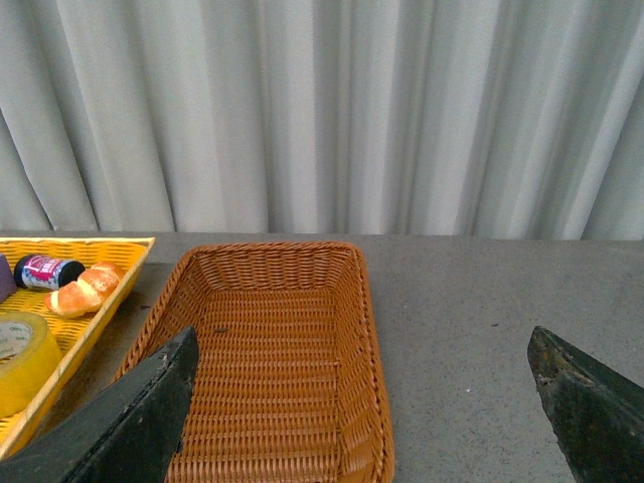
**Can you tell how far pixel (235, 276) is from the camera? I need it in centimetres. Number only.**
55.9

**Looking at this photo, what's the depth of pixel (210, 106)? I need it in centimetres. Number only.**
60.7

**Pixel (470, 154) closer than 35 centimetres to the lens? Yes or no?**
No

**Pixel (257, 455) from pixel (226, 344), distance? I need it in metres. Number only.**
0.147

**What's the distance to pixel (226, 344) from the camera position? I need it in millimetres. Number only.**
467

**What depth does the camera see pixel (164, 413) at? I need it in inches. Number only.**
3.2

